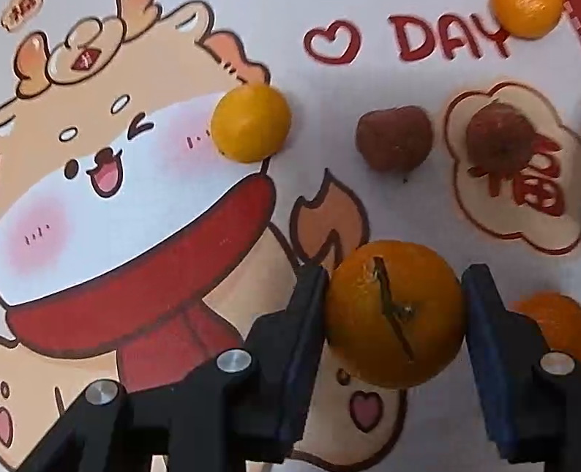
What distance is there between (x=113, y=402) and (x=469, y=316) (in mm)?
81

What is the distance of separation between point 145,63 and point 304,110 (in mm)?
90

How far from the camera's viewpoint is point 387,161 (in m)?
0.177

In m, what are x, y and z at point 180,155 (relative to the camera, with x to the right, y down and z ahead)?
(-0.051, -0.035, 0.199)

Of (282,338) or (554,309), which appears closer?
(282,338)

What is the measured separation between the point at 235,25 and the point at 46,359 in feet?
0.620

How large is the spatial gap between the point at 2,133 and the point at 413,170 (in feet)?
0.722

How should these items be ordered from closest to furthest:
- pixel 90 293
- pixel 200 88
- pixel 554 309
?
pixel 554 309 → pixel 90 293 → pixel 200 88

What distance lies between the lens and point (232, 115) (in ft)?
0.568

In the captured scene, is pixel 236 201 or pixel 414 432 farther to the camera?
pixel 236 201

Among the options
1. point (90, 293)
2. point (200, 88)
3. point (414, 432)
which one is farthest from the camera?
point (200, 88)

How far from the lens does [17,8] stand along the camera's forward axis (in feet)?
0.772

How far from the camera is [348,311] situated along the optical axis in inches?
4.09

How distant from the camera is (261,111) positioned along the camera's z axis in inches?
6.84

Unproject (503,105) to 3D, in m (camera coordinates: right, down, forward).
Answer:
(0.088, -0.054, 0.167)

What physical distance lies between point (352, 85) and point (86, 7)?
0.172 meters

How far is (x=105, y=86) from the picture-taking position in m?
0.212

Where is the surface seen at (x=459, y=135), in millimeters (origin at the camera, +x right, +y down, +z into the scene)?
(78, -46, 194)

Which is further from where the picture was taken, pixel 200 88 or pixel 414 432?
pixel 200 88

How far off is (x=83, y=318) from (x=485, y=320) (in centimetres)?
16.5

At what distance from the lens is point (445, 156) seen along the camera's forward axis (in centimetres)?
19.2

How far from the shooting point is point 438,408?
165 mm

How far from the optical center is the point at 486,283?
101 millimetres
